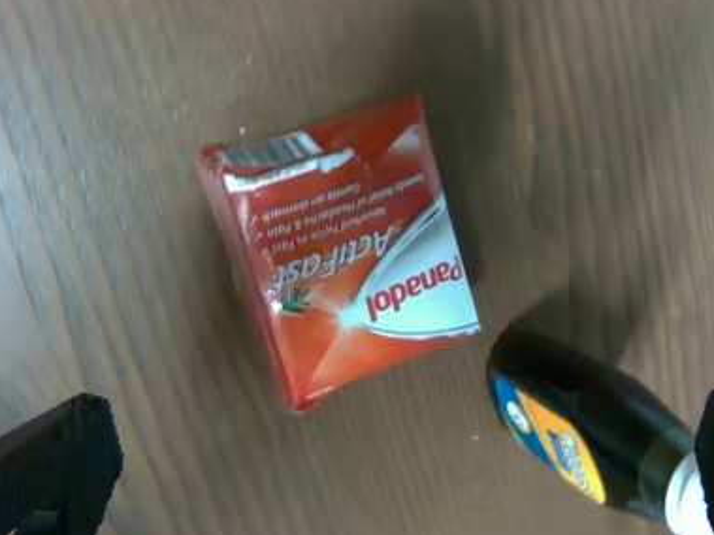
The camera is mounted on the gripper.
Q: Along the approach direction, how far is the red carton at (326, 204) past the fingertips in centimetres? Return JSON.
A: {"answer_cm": 9.4}
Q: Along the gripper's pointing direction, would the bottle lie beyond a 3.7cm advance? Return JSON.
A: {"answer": true}
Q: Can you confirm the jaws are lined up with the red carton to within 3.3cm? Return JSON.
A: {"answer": true}
